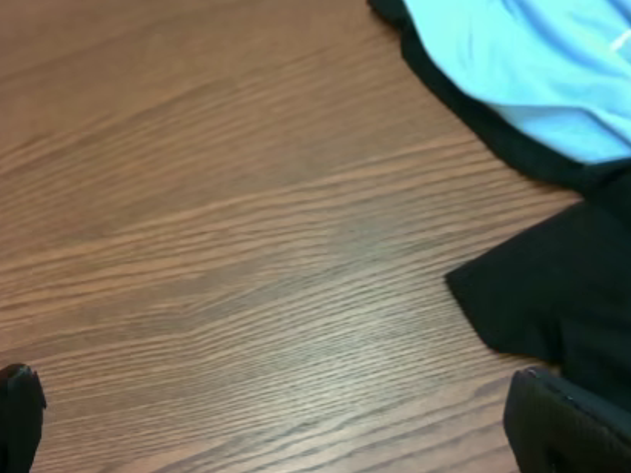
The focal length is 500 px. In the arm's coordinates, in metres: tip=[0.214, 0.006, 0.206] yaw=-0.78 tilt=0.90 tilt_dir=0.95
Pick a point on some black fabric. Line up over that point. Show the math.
Black fabric: at (590, 295)
Spot straight below the gripper: (350, 432)
Gap right in the picture ≈ 0.145 m
Gap up in the picture ≈ 0.073 m
Picture right, in the arm's axes = (cos(yaw), sin(yaw)) = (cos(-0.78), sin(-0.78)) = (0.711, -0.703)
Picture up, in the arm's axes = (-sin(yaw), cos(yaw)) = (0.703, 0.711)
Move = gap right × picture right + gap up × picture up = 0.145 × (0.711, -0.703) + 0.073 × (0.703, 0.711) = (0.154, -0.050) m
Goal = tip + move = (0.214, 0.006) + (0.154, -0.050) = (0.368, -0.044) m
Length of the move = √(0.154² + (-0.050)²) = 0.162 m
Already lined up (within 0.02 m)? 0.162 ≥ 0.02, so no
